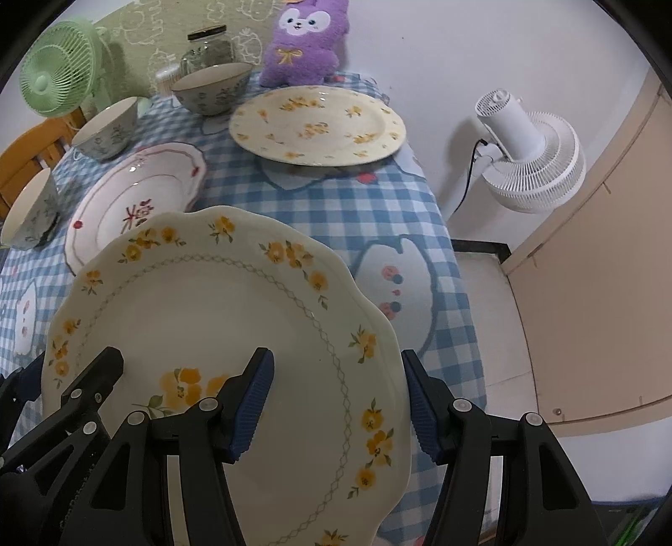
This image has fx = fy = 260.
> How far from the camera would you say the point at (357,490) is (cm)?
8.7 cm
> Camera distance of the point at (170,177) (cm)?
22.0 cm
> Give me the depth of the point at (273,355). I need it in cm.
11.9 cm
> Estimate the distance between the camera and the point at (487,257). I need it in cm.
114.0 cm
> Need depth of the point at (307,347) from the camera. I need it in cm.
12.4 cm
